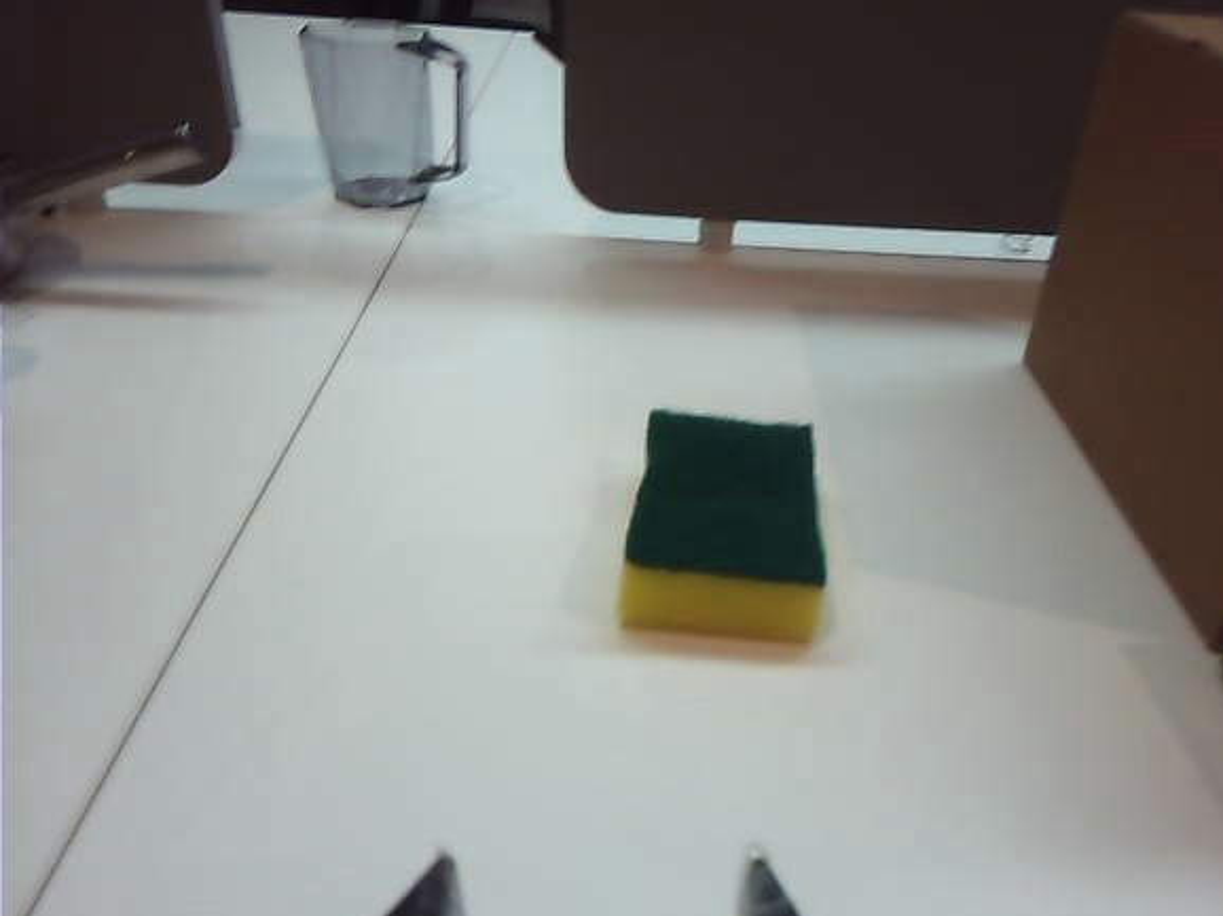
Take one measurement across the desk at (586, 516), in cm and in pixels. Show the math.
Actual size ≈ 43.6 cm
Endpoints: (17, 516), (1118, 516)
Size in the image = 1118 - 17 = 1101 px
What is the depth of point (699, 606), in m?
0.326
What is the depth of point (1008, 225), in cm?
64.4
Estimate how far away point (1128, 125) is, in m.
0.421
